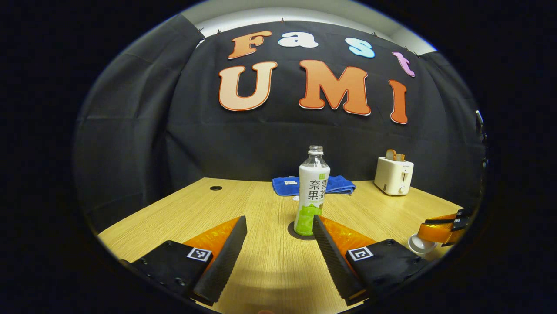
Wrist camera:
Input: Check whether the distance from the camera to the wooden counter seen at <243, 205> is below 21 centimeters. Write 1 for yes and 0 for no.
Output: 0
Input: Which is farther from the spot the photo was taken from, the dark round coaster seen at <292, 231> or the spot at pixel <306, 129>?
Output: The spot at pixel <306, 129>
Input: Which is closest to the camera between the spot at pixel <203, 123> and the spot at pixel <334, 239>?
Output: The spot at pixel <334, 239>
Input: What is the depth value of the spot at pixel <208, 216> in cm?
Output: About 34.0 centimeters
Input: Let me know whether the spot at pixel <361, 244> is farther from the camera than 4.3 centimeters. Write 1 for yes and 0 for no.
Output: 1
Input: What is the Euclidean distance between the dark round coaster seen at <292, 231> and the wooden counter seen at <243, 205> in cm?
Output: About 21.1 centimeters
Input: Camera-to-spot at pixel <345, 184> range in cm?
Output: About 57.8 centimeters
